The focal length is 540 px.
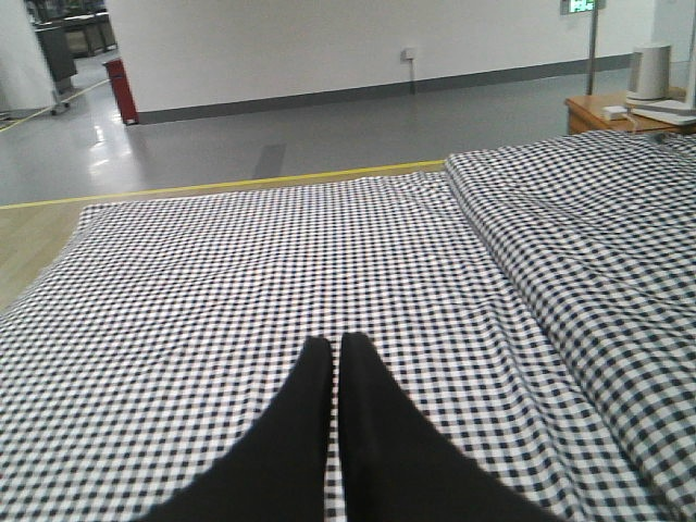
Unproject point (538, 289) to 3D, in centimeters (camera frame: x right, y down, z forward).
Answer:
(31.3, 8.0, 83.7)

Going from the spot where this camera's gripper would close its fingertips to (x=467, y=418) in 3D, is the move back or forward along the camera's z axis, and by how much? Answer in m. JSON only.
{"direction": "forward", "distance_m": 0.560}

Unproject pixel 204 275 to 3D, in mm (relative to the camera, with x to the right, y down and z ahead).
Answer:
(-266, 76, 1100)

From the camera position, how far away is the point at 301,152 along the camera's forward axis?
354.4 centimetres

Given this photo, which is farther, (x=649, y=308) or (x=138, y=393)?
(x=138, y=393)

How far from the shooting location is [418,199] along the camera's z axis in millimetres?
1336

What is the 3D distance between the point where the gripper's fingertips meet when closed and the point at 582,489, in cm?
57.3

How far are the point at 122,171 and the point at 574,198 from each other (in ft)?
10.790

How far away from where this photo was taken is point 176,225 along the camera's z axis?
135.6cm

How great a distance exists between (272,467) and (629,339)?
0.708m

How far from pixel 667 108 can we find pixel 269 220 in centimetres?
131.0

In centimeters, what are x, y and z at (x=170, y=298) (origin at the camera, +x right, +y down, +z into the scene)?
(-31.7, 11.6, 103.6)

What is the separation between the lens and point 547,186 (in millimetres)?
1165

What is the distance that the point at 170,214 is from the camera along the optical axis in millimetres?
1435

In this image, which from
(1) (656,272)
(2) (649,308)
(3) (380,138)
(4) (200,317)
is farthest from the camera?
(3) (380,138)

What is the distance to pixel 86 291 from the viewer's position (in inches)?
43.07

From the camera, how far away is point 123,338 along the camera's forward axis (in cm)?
93.2

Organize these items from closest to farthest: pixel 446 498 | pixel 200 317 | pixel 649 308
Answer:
1. pixel 446 498
2. pixel 649 308
3. pixel 200 317

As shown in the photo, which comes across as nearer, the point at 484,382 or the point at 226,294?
the point at 484,382

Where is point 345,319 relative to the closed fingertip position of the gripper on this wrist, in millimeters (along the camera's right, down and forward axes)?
(16, 106, 787)

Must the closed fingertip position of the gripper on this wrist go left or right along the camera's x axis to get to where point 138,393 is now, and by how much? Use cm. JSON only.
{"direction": "left", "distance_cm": 28.9}

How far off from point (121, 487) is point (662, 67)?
1934 mm

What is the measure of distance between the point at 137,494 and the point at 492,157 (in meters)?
1.082

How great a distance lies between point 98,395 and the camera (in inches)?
31.61

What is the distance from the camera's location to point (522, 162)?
128.8 centimetres

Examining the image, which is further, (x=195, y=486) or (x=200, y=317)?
(x=200, y=317)

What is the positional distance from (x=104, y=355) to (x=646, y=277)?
2.775ft
